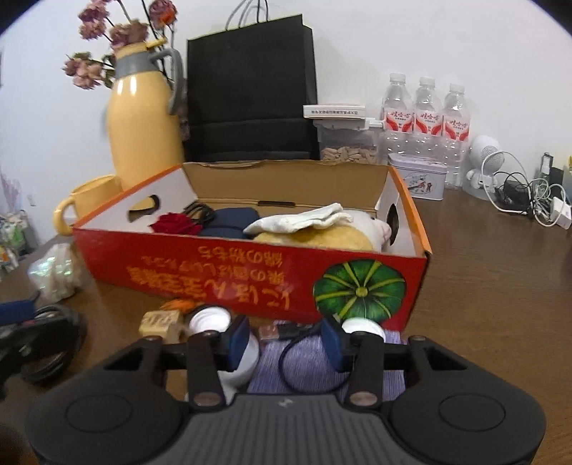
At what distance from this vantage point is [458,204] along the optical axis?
39.9 centimetres

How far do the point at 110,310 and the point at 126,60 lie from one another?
16.42 inches

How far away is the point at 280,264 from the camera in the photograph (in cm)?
16.6

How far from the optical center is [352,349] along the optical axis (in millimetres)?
90

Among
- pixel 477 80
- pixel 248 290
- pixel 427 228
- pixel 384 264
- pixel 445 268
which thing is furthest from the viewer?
pixel 477 80

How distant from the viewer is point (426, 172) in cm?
38.8

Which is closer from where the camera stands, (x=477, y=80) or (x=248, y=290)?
(x=248, y=290)

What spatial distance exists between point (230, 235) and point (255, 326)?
10.5 cm

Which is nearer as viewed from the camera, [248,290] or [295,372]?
[295,372]

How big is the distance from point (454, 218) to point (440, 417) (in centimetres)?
38.9

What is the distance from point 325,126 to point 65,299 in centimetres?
44.3

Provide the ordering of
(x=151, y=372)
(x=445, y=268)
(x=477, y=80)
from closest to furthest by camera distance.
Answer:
(x=151, y=372) < (x=445, y=268) < (x=477, y=80)

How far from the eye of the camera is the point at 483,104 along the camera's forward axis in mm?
379

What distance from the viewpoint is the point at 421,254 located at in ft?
0.472

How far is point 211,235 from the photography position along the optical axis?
0.853ft

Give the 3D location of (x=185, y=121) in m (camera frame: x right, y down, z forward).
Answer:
(-0.211, -0.284, 0.474)

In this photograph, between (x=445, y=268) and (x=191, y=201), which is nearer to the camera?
(x=445, y=268)

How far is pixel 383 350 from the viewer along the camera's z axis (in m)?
0.081

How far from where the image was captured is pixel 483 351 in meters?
0.152

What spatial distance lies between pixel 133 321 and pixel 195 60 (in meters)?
0.500

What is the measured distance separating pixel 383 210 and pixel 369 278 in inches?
7.21

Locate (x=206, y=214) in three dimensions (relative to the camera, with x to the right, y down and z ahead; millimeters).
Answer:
(-91, -48, 289)

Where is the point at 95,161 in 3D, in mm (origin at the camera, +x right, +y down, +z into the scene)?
(-681, -343, 719)
